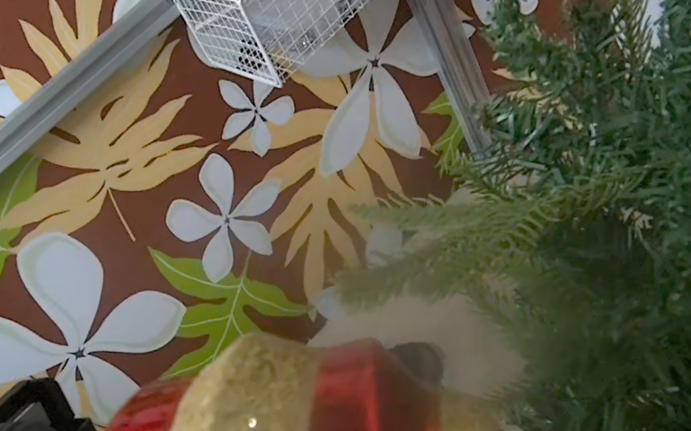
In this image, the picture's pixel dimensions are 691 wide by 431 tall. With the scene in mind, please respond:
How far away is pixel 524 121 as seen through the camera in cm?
25.5

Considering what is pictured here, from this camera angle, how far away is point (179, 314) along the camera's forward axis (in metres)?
0.736

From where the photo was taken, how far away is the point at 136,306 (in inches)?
27.67

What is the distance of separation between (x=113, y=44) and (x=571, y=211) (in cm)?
53.4

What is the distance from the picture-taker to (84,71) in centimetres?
61.4

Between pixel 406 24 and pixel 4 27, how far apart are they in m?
0.483

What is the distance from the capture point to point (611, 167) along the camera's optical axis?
0.797ft

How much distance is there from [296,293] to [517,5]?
0.640 metres

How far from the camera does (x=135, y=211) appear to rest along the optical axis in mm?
683

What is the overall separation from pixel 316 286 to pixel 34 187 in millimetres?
383

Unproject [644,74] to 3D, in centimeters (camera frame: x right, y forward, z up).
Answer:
(10.5, 23.5, 4.4)

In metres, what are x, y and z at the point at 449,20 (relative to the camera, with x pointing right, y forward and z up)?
(0.129, 0.840, 0.227)

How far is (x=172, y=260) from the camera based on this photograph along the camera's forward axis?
718 millimetres

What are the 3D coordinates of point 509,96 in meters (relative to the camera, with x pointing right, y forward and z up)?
(0.064, 0.258, 0.042)

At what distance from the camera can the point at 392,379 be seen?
0.260ft

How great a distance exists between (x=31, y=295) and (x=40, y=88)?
0.207 m

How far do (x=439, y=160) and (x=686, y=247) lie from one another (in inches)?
29.19

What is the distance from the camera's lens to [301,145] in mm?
789
